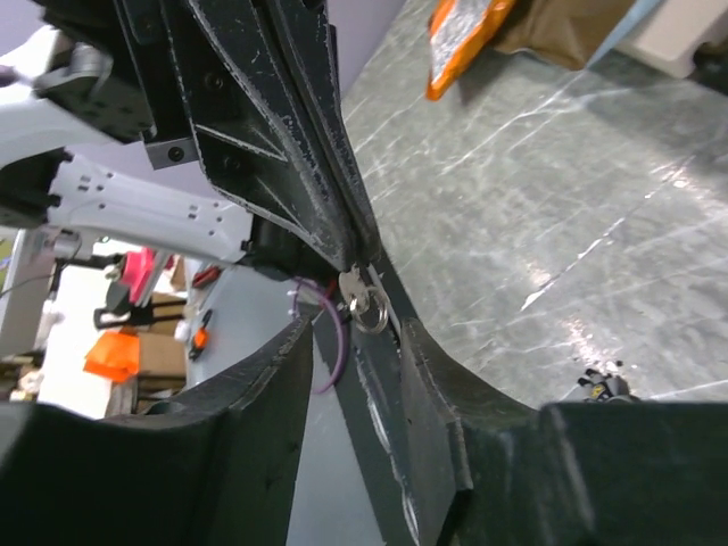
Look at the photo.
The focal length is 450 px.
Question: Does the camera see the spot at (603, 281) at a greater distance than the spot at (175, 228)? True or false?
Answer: false

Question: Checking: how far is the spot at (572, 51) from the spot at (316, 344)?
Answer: Roughly 45.8 cm.

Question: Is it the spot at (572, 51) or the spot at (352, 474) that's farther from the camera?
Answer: Looks like the spot at (352, 474).

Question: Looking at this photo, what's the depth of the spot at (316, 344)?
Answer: Roughly 62.7 cm.

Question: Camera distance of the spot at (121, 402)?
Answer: Somewhere near 203.8 cm.

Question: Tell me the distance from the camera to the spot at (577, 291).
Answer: Close to 36.4 cm.

